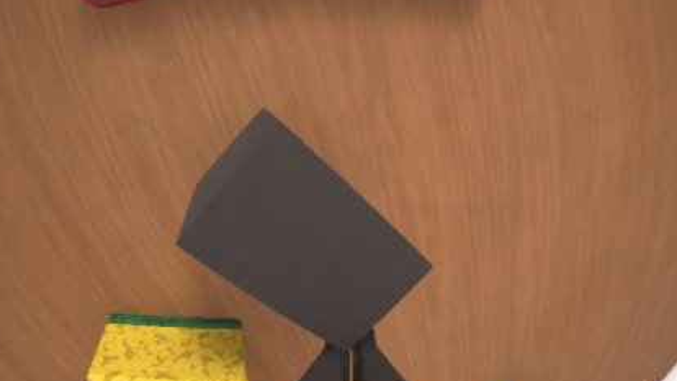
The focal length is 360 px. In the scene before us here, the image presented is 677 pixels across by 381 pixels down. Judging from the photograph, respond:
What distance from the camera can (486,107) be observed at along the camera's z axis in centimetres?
13.5

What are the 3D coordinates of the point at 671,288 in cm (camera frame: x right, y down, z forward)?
(39.5, 10.2, 27.7)

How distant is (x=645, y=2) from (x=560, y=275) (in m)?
0.191

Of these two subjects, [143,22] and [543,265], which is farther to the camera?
[543,265]

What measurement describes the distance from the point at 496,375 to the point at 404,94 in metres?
0.191

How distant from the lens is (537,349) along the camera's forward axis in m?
0.203

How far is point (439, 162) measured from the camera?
0.137 meters

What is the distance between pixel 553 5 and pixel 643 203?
0.171 meters

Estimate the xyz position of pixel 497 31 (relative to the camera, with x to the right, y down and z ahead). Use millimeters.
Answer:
(65, -67, 127)

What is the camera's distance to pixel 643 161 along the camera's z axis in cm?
18.2

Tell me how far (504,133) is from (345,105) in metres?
0.072

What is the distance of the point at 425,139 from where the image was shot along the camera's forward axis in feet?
0.434

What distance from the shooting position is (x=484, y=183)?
0.146 metres

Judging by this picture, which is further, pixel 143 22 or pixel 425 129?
pixel 425 129

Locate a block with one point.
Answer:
[298, 236]

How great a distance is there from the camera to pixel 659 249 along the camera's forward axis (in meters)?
0.230

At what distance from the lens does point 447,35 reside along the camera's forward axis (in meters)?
0.122
